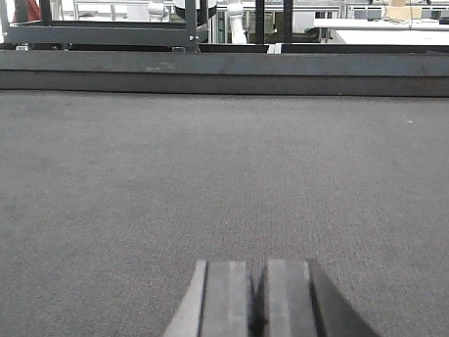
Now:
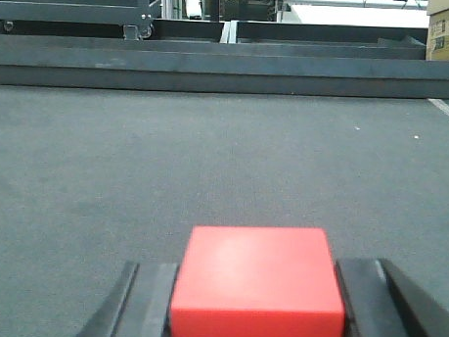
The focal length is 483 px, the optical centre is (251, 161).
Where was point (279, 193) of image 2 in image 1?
[329, 174]
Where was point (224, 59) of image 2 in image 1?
[270, 60]
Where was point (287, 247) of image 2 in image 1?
moved
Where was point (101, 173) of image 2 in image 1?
[149, 158]
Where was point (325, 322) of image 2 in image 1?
out of view
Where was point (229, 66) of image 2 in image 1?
[275, 67]
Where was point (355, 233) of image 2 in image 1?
[414, 208]
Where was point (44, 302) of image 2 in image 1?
[91, 259]
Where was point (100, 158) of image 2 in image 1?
[148, 145]
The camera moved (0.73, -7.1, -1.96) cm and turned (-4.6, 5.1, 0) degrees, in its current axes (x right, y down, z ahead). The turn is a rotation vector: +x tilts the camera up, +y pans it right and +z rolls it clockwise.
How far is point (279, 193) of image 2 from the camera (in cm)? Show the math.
Same point in image 1: (329, 174)
Lens distortion: small
Without the rotation = (329, 174) rotated by (4.6, -5.1, 0) degrees = (285, 135)
Shift in y = 135 - 193 = -58 px
Pixels from centre = 135 - 161 = -26 px
Depth = (focal length * move down - pixels from centre * move ahead) / shift = (483 * (-7.1) - (-26) * (-1.96)) / (-58) = (-3429.3 - 50.96) / (-58) = -3480.26 / (-58) = 60.0 cm
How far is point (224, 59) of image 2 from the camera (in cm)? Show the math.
Same point in image 1: (270, 60)
Lens distortion: small
Without the rotation = (270, 60) rotated by (4.6, -5.1, 0) degrees = (227, 19)
Shift in y = 19 - 59 = -40 px
Pixels from centre = 19 - 161 = -142 px
Depth = (focal length * move down - pixels from centre * move ahead) / shift = (483 * (-7.1) - (-142) * (-1.96)) / (-40) = (-3429.3 - 278.32) / (-40) = -3707.62 / (-40) = 92.7 cm
